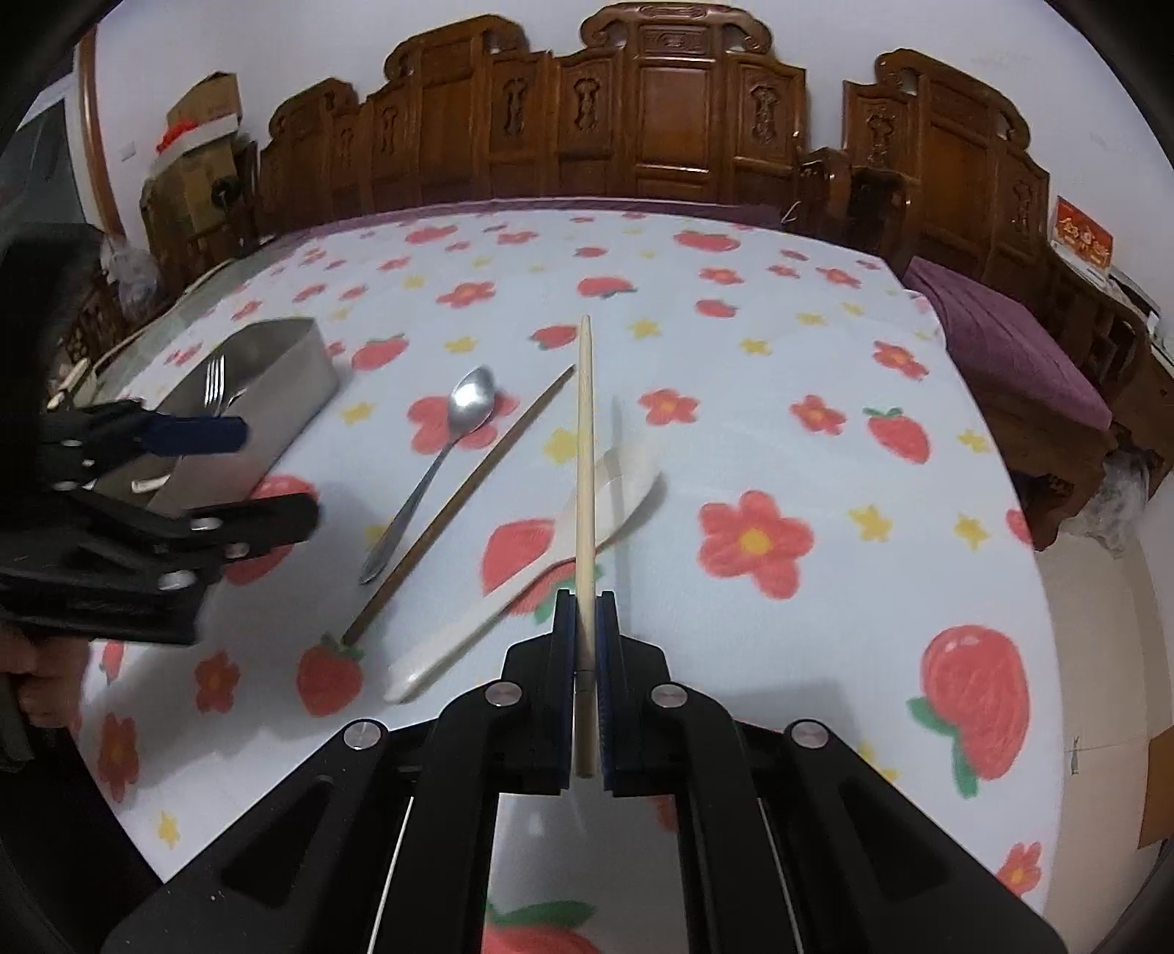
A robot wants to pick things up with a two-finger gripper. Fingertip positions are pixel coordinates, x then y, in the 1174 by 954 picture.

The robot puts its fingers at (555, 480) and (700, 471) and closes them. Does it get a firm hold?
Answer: Yes

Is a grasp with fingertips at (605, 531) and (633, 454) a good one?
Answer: No

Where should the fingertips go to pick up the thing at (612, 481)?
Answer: [[580, 487], [680, 485]]

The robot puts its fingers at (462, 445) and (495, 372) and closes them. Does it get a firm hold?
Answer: Yes

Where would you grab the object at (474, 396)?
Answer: [[442, 404], [514, 411]]

